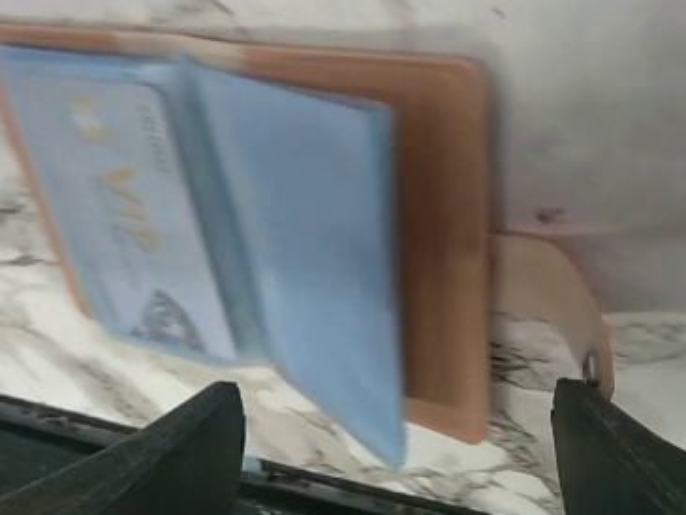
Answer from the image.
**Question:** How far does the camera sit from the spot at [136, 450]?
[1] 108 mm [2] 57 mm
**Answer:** 1

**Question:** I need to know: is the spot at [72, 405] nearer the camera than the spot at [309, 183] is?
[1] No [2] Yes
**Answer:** 1

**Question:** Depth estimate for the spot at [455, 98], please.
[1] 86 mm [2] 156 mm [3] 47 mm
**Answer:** 2

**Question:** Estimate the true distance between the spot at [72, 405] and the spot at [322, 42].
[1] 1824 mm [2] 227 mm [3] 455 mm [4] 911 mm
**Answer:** 2

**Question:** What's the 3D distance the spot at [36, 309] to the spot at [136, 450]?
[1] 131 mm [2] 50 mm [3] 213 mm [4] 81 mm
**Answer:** 3

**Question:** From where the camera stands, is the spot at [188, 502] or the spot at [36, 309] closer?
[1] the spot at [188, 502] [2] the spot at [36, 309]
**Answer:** 1

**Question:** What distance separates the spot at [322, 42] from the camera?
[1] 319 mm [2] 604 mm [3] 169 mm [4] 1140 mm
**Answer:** 3

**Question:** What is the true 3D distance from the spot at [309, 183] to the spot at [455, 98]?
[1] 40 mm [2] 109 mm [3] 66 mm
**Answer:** 1

